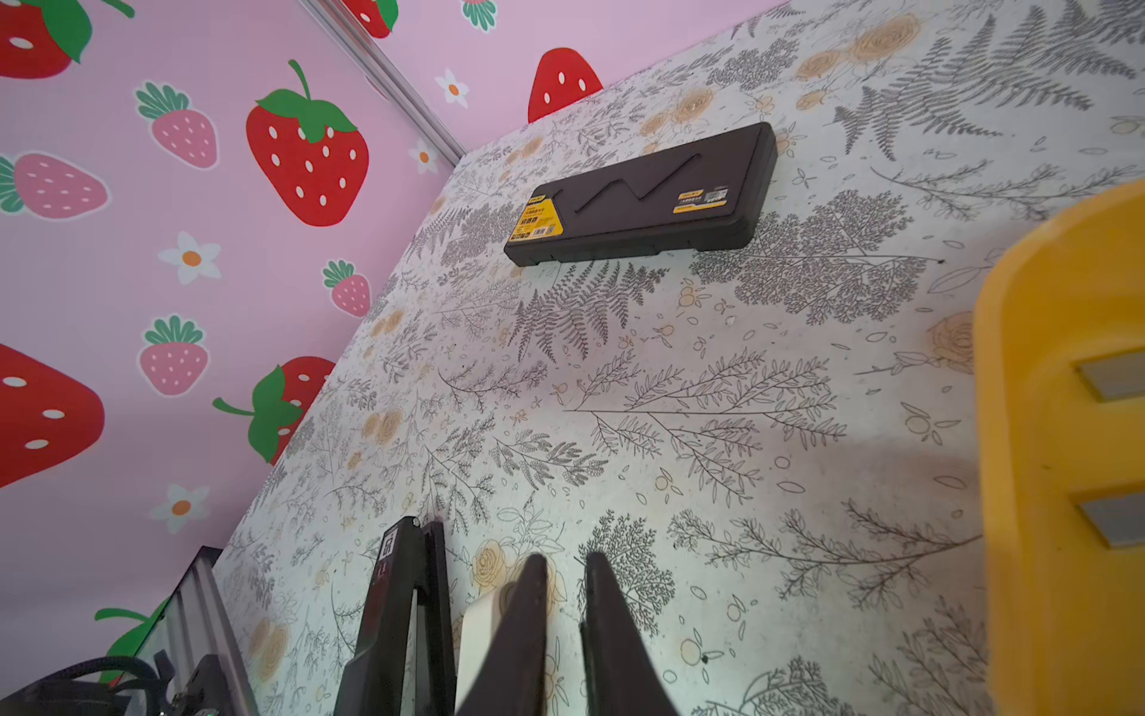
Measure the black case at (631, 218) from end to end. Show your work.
Physical size ≈ 24.5 cm
Opposite edges: (506, 254), (769, 179)
Apparent size = √((769 − 506)² + (254 − 179)²) = 273 px
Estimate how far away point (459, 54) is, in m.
0.62
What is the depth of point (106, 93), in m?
0.48
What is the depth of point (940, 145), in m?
0.23
